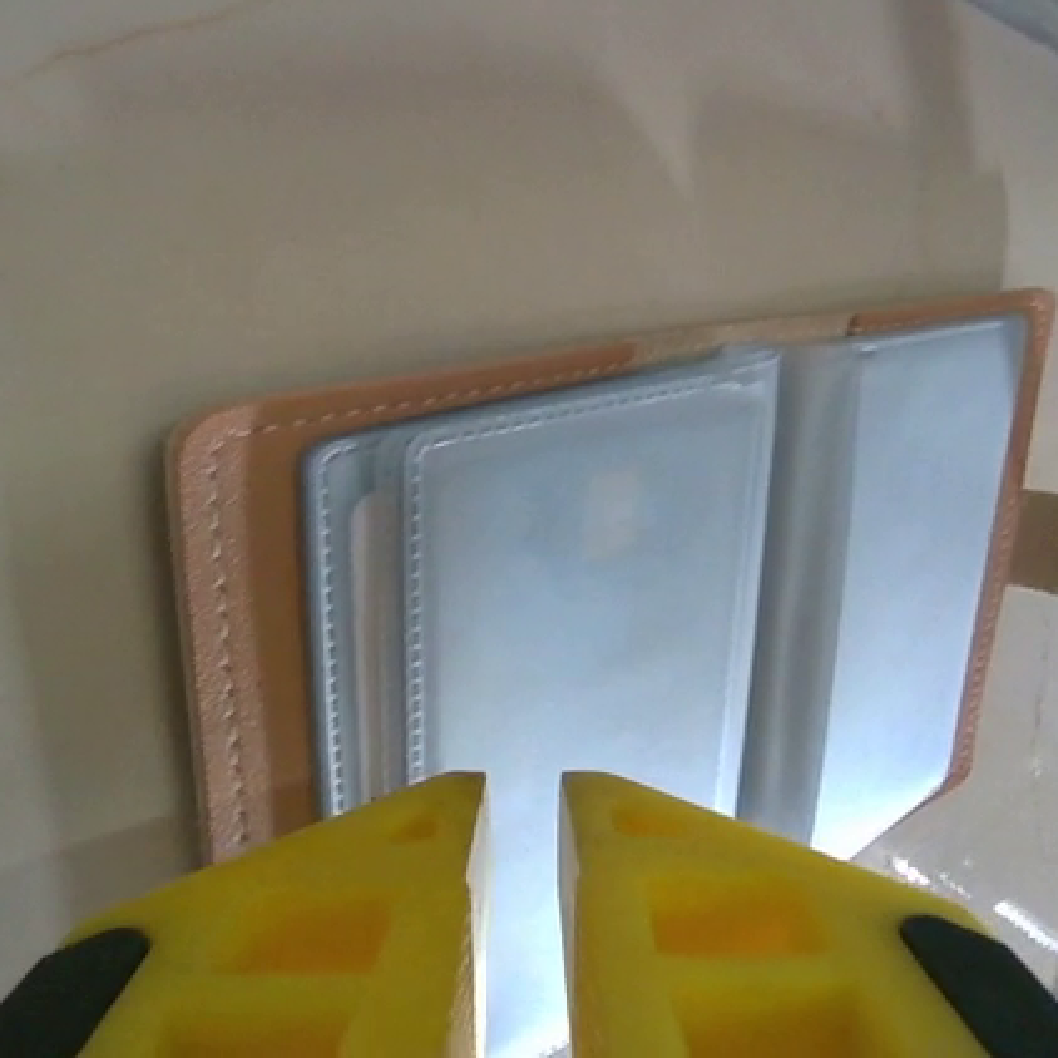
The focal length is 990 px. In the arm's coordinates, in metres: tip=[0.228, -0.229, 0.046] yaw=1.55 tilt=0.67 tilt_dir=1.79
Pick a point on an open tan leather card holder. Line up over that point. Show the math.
Open tan leather card holder: pixel (582, 582)
Going straight down, the gripper lands at: (412, 730)
Offset right in the image ≈ 0.025 m
Offset up in the image ≈ 0.011 m
Image right, in the arm's axes = (cos(yaw), sin(yaw)) = (cos(1.55), sin(1.55)) = (0.021, 1.000)
Image up, in the arm's axes = (-sin(yaw), cos(yaw)) = (-1.000, 0.021)
Move = offset right × image right + offset up × image up = 0.025 × (0.021, 1.000) + 0.011 × (-1.000, 0.021) = (-0.010, 0.025) m
New position = tip + move = (0.228, -0.229) + (-0.010, 0.025) = (0.218, -0.204) m
Distance to move = √((-0.010)² + 0.025²) = 0.027 m
Lined up already (within 0.02 m)? 0.027 ≥ 0.02, so no
